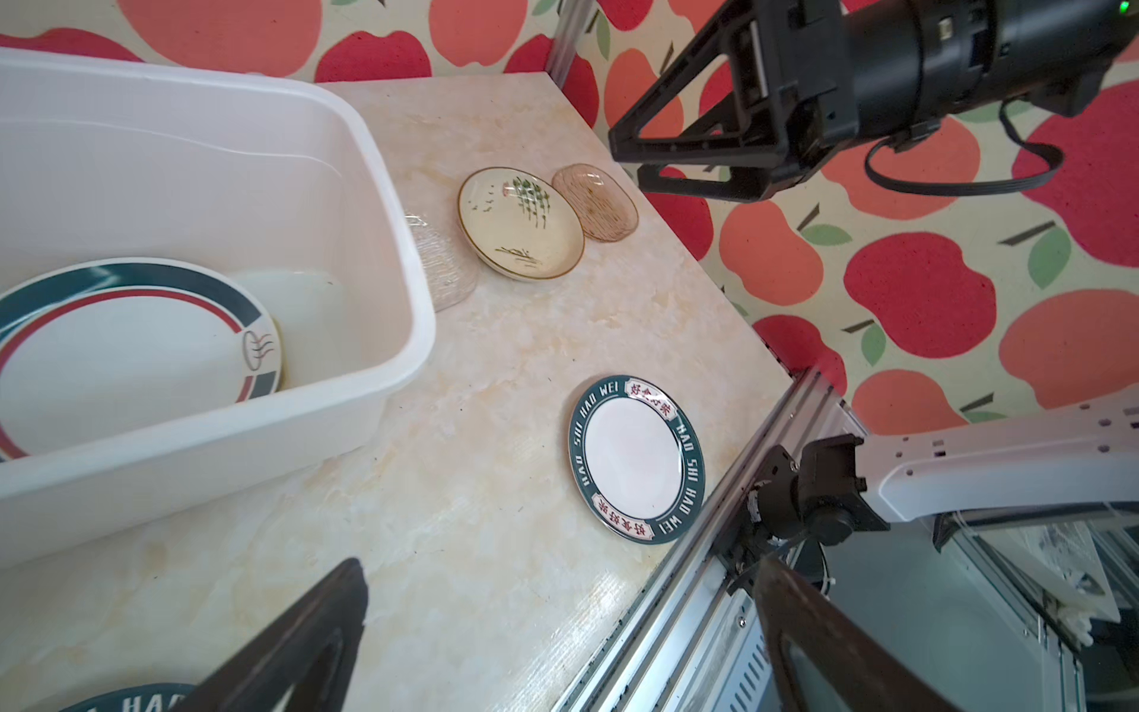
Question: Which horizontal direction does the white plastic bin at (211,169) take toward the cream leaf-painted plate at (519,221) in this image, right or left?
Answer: right

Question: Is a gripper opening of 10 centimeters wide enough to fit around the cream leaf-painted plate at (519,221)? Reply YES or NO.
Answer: NO

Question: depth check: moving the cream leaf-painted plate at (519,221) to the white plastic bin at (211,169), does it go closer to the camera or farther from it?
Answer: closer

